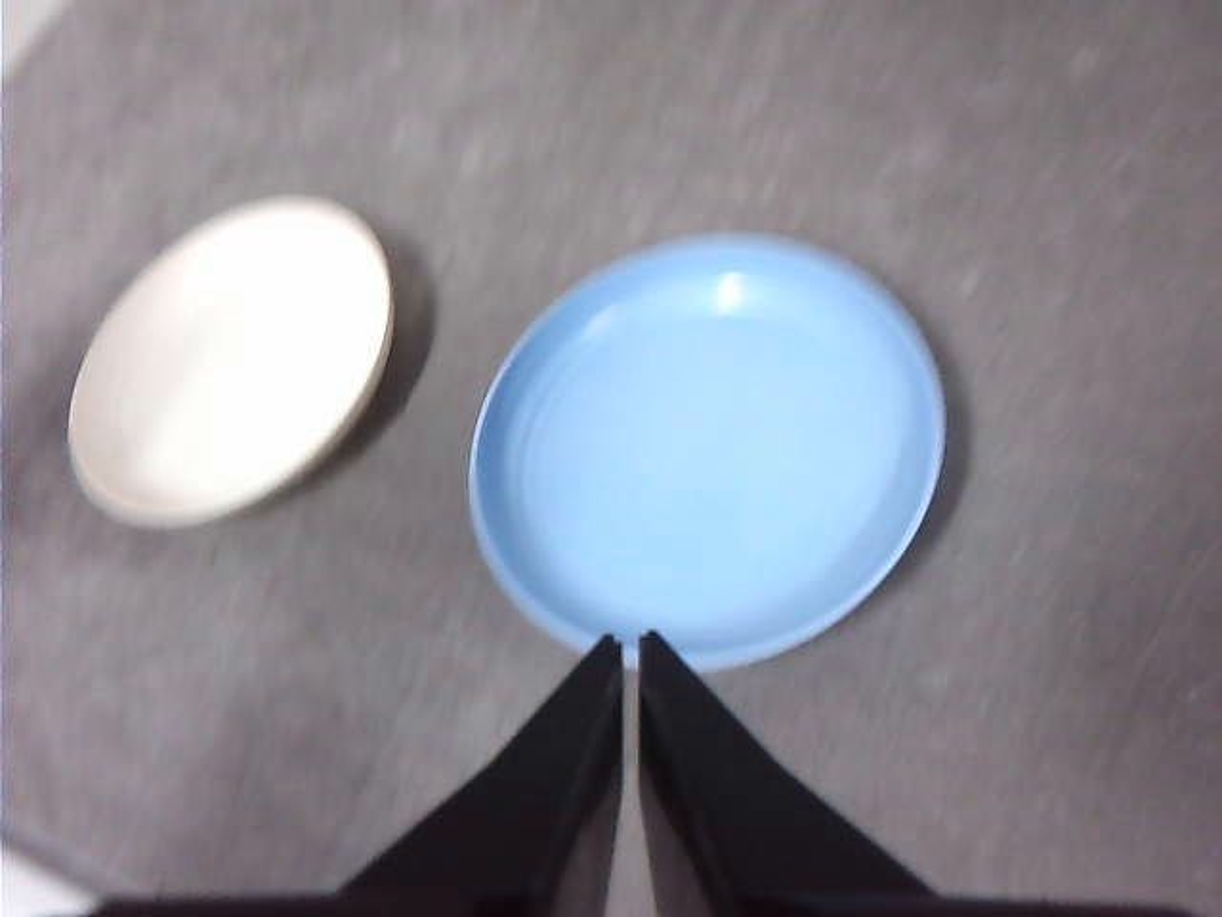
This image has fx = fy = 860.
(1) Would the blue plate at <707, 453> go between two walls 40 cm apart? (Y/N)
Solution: Y
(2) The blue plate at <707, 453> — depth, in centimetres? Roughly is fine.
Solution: about 38 cm
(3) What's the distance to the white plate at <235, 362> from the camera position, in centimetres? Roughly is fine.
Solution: about 49 cm
